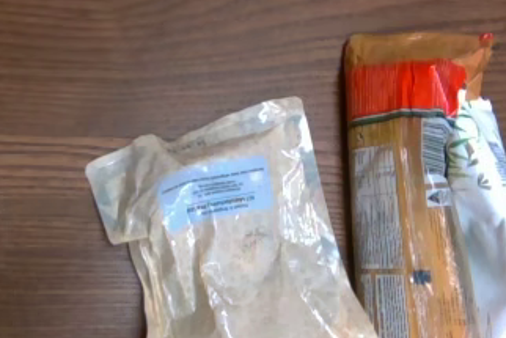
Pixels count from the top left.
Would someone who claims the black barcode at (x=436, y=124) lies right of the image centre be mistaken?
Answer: no
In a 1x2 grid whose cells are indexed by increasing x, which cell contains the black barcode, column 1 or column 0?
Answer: column 1
